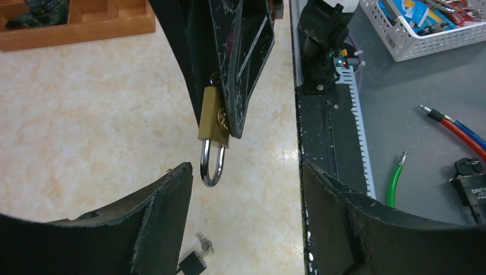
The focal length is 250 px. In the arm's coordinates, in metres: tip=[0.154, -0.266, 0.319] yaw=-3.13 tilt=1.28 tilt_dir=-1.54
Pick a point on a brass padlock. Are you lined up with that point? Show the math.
Brass padlock: at (213, 122)
Where the gripper would land, going straight down: (254, 218)
Error right in the picture ≈ -0.018 m
Error up in the picture ≈ 0.022 m
Picture right, in the arm's axes = (cos(yaw), sin(yaw)) = (cos(-3.13), sin(-3.13)) = (-1.000, -0.012)
Picture up, in the arm's axes = (-sin(yaw), cos(yaw)) = (0.012, -1.000)
Move = error right · picture right + error up · picture up = -0.018 · (-1.000, -0.012) + 0.022 · (0.012, -1.000) = (0.018, -0.022) m
Target = tip + move = (0.154, -0.266) + (0.018, -0.022) = (0.172, -0.288) m
Distance to move = √(0.018² + (-0.022)²) = 0.028 m
Lined up (within 0.02 m)? 0.028 ≥ 0.02, so no
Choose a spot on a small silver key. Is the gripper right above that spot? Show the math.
Small silver key: at (206, 244)
Where the gripper would land, going straight down: (254, 218)
Error right in the picture ≈ -0.081 m
Error up in the picture ≈ -0.043 m
Picture right, in the arm's axes = (cos(yaw), sin(yaw)) = (cos(-3.13), sin(-3.13)) = (-1.000, -0.012)
Picture up, in the arm's axes = (-sin(yaw), cos(yaw)) = (0.012, -1.000)
Move = error right · picture right + error up · picture up = -0.081 · (-1.000, -0.012) + (-0.043) · (0.012, -1.000) = (0.080, 0.044) m
Target = tip + move = (0.154, -0.266) + (0.080, 0.044) = (0.234, -0.222) m
Distance to move = √(0.080² + 0.044²) = 0.091 m
Lined up (within 0.02 m)? 0.091 ≥ 0.02, so no
